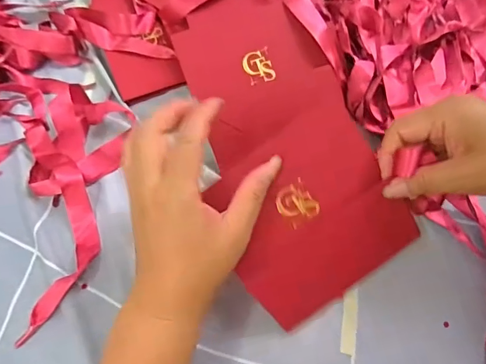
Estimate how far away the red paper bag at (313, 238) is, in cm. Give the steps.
Endpoints: (235, 272), (379, 173)
True size ≈ 13.5 cm
Apparent size = sqrt((379 - 235)^2 + (272 - 173)^2) = 175 px
Focal length ≈ 390 px
Depth = focal length * true size / apparent size = 390 * 13.5 / 175 = 30.1 cm
